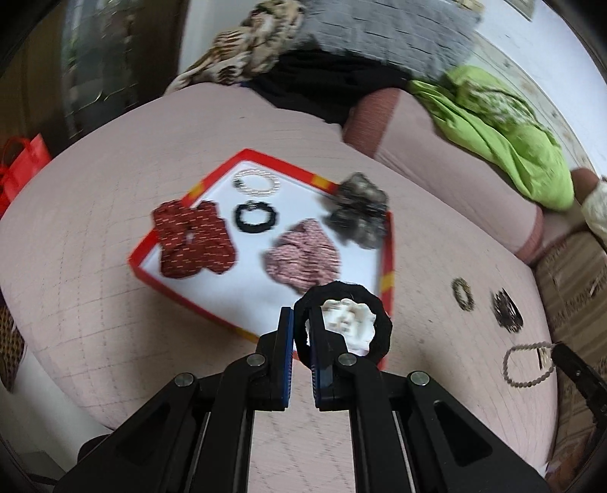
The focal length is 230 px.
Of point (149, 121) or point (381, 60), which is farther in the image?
point (381, 60)

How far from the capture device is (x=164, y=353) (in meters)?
0.167

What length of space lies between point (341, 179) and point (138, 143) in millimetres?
411

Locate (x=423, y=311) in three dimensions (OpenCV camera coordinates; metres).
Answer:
(0.173, 0.082, 0.294)

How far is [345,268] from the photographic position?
0.288 meters

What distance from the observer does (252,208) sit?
11.45 inches

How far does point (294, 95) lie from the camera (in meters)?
0.563

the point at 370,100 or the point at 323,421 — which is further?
the point at 370,100

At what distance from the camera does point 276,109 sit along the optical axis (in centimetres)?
53.3

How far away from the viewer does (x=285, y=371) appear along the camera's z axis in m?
0.077

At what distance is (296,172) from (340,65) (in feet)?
1.513

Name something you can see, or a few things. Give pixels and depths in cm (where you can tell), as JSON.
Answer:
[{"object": "small black tie", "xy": [256, 216]}, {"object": "red scrunchie", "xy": [192, 243], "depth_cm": 20.1}, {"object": "red-rimmed white tray", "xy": [387, 262], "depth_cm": 29.8}, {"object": "black wavy hair tie", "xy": [384, 326]}, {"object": "pearl bracelet", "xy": [256, 182]}]

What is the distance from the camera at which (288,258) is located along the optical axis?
230mm

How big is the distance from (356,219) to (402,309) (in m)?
0.135

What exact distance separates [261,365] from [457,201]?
70.6cm

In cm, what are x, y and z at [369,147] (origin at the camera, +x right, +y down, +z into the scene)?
(18.4, -28.8, 56.9)

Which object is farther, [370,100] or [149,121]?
[370,100]

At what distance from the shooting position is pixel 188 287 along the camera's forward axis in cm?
20.7
